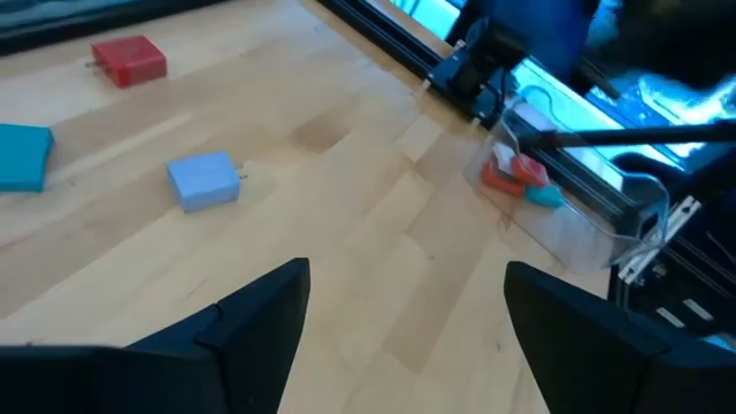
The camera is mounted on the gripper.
Centering the claw on the red block at pixel (131, 61) means moving it 272 millimetres left and 71 millimetres up.
Centering the claw on the teal block at pixel (27, 142) means moving it 311 millimetres left and 2 millimetres up.
Measured left/right from the fingertips, the light blue rectangular block at pixel (202, 174) sits 173 millimetres left.
Counting only the direction the gripper points, the light blue rectangular block at pixel (202, 174) is ahead of the jaw tips by 250 millimetres.
